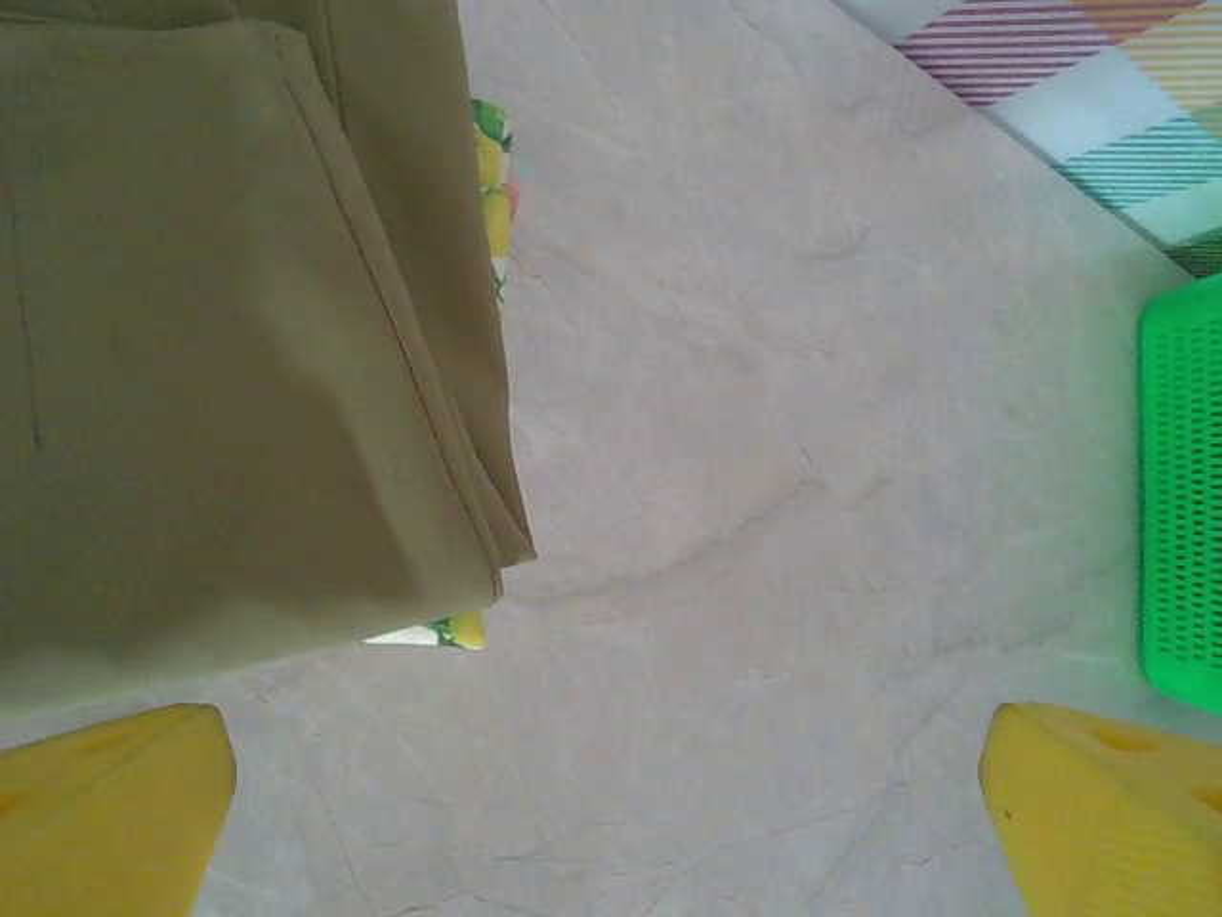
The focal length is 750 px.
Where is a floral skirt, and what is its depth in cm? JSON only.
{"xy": [493, 184], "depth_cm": 26.1}
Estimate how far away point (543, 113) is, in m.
0.32
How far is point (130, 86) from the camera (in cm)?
19.0
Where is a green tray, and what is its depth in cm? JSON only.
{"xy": [1182, 514], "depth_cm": 53.5}
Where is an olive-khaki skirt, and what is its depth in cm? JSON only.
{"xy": [210, 344], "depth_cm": 19.3}
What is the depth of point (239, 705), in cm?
25.7
